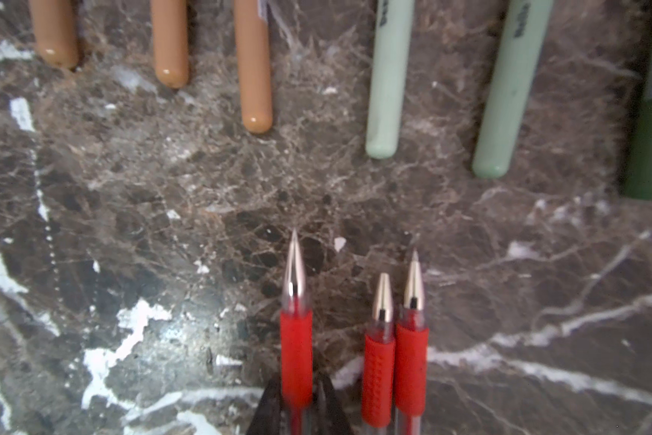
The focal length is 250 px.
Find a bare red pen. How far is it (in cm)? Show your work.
Pixel: (296, 316)
Opposite edges: (281, 341), (311, 340)
Size in the image = √((311 − 281)² + (341 − 340)²) = 30 px
Physical size ≈ 1.0 cm
Distance = focal length × physical size ÷ size in the image = 250 × 1.0 ÷ 30 = 8.3 cm
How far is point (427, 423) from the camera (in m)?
0.101
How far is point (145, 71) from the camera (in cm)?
8.9
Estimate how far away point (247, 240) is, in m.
0.094
